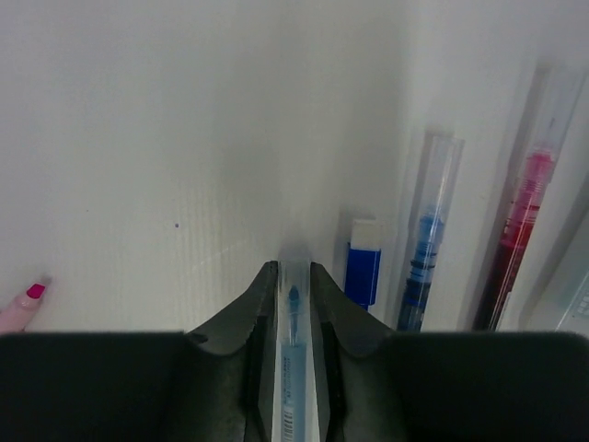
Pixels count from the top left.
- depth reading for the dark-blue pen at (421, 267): 14.0 cm
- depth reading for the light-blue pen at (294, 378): 16.0 cm
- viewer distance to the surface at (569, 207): 13.9 cm
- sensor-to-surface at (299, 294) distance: 15.5 cm
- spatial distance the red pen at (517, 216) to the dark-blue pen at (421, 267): 4.1 cm
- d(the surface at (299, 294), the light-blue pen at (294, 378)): 3.9 cm
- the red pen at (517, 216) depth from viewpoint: 13.7 cm
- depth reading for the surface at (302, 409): 16.2 cm
